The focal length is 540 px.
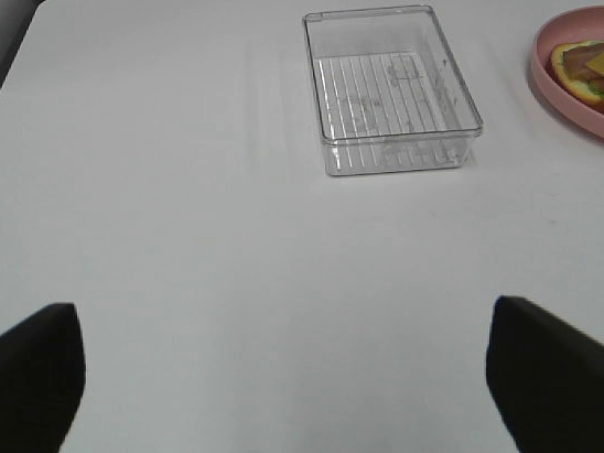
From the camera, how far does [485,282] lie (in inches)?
16.30

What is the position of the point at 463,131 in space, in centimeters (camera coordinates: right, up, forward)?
(13.3, 7.8, 45.0)

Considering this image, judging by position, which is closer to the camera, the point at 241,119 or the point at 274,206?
the point at 274,206

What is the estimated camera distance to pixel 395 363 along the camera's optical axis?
375mm

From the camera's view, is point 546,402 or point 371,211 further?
point 371,211

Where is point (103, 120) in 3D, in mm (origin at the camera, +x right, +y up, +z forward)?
(-196, 104, 527)

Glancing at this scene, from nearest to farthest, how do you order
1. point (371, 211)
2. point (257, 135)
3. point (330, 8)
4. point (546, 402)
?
point (546, 402) < point (371, 211) < point (257, 135) < point (330, 8)

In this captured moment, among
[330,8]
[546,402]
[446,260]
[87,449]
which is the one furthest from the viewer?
[330,8]

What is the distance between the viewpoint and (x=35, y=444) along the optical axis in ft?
0.330

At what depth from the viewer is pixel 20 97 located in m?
0.549

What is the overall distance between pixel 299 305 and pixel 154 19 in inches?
16.57

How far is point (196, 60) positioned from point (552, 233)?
0.392 m

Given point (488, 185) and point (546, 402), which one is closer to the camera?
point (546, 402)

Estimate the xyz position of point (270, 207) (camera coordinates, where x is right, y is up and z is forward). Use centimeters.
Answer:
(-2.7, 1.6, 45.8)

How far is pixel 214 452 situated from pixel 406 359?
0.137 meters

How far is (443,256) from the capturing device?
0.429 metres

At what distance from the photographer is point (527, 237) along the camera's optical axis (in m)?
0.440

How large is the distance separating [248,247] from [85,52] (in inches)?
13.13

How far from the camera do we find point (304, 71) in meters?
0.572

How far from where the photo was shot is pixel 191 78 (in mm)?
565

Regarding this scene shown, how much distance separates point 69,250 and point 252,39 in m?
0.319

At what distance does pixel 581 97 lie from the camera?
0.507 metres

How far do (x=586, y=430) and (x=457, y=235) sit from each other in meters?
0.360
